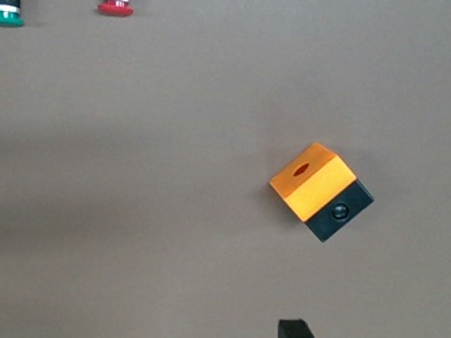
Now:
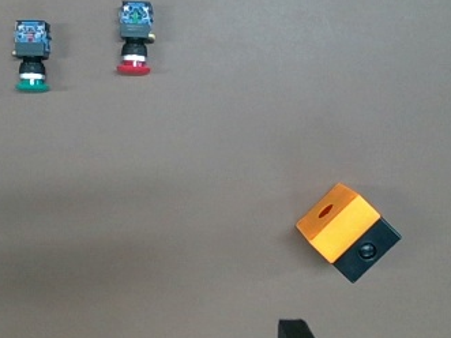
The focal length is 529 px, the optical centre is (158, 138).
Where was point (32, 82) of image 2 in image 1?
[5, 15]
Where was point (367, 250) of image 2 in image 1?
[339, 210]
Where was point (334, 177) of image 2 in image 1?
[312, 136]
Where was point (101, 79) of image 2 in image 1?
[80, 17]
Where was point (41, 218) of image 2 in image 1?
[8, 160]
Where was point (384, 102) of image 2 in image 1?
[369, 64]
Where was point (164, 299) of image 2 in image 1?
[131, 249]
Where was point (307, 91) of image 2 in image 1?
[293, 47]
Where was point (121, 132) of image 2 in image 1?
[98, 76]
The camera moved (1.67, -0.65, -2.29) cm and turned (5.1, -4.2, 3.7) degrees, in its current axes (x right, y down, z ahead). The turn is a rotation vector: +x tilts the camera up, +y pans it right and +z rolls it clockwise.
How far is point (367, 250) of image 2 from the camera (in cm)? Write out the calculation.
In image 1: (339, 210)
Lens distortion: small
Corrected for the turn = (339, 210) rotated by (-5.1, 4.2, -3.7) degrees = (393, 248)
Disparity in x = 393 − 367 = 26 px
Pixels from centre = 393 − 158 = 235 px
Depth = (focal length × move right − pixels from centre × move ahead) / disparity = (529 × 1.67 − 235 × (-2.29)) / 26 = (883.43 − (-538.15)) / 26 = 1421.58 / 26 = 54.7 cm
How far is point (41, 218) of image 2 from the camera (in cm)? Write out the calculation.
In image 1: (8, 160)
Lens distortion: small
Corrected for the turn = (8, 160) rotated by (-5.1, 4.2, -3.7) degrees = (51, 215)
Disparity in x = 51 − 41 = 10 px
Pixels from centre = 51 − 158 = -107 px
Depth = (focal length × move right − pixels from centre × move ahead) / disparity = (529 × 1.67 − (-107) × (-2.29)) / 10 = (883.43 − 245.03) / 10 = 638.4 / 10 = 63.8 cm
